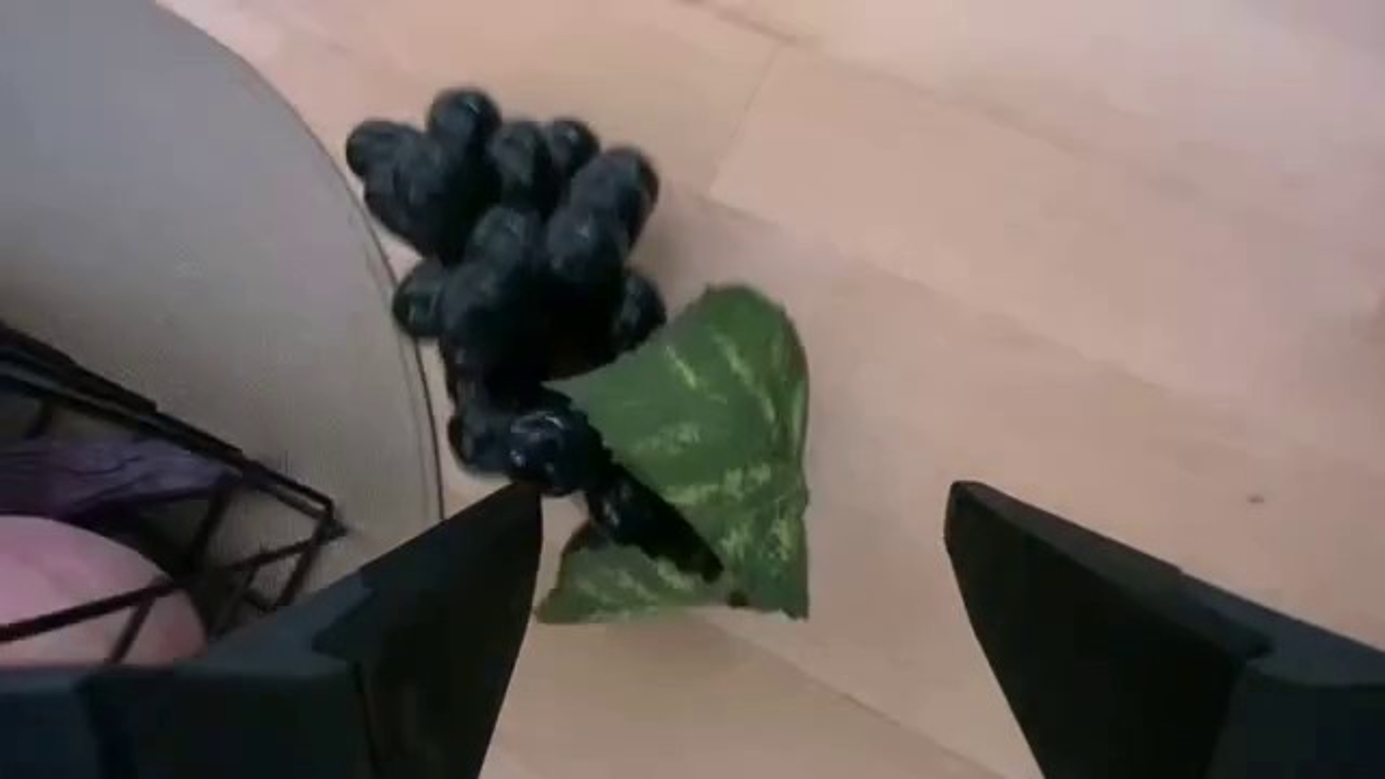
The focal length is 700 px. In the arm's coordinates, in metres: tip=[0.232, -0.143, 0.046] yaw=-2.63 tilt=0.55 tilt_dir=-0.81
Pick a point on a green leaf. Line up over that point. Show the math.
Green leaf: at (704, 442)
Going straight down, the gripper lands at: (763, 508)
Error right in the image ≈ -0.009 m
Error up in the image ≈ 0.011 m
Image right, in the arm's axes = (cos(yaw), sin(yaw)) = (cos(-2.63), sin(-2.63)) = (-0.872, -0.490)
Image up, in the arm's axes = (-sin(yaw), cos(yaw)) = (0.490, -0.872)
Move = error right · image right + error up · image up = -0.009 · (-0.872, -0.490) + 0.011 · (0.490, -0.872) = (0.013, -0.005) m
New position = tip + move = (0.232, -0.143) + (0.013, -0.005) = (0.245, -0.148) m
Length of the move = √(0.013² + (-0.005)²) = 0.014 m
Lined up before moving (within 0.02 m)? 0.014 < 0.02, so yes
